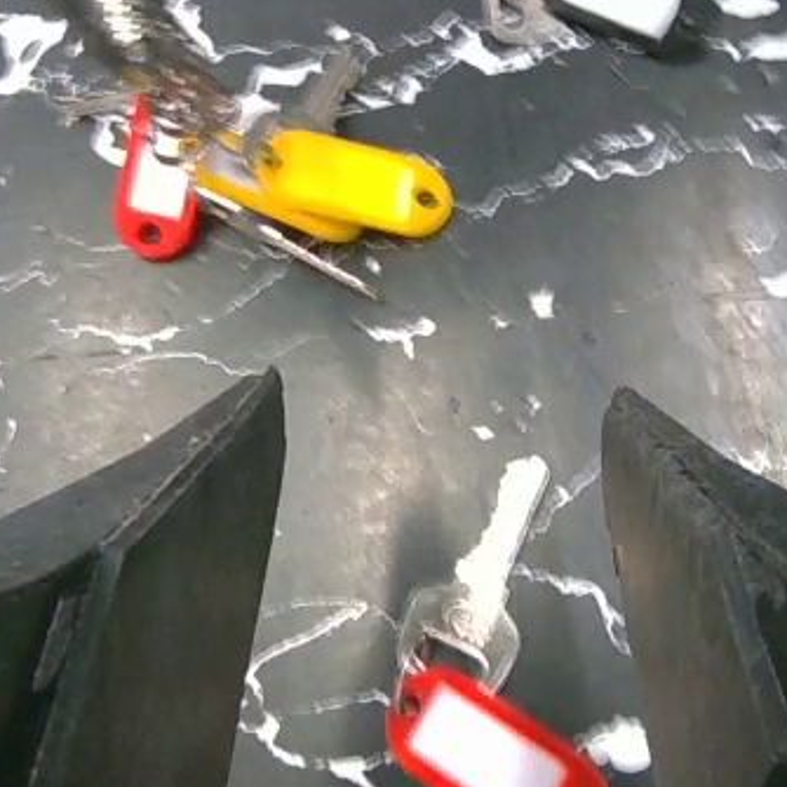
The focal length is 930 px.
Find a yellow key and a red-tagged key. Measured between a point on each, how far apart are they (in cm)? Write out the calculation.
Yellow key: pixel (323, 175), depth: about 21.9 cm
Red-tagged key: pixel (456, 738), depth: about 18.9 cm
Gap in the image plane: about 12.4 cm
Depth gap = 21.9 - 18.9 = 3.0 cm
Distance = sqrt(gap in the image plane^2 + depth gap^2) = sqrt(12.4^2 + 3.0^2) = 12.8 cm
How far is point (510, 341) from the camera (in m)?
0.220
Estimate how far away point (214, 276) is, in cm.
23.6
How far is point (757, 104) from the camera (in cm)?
23.4
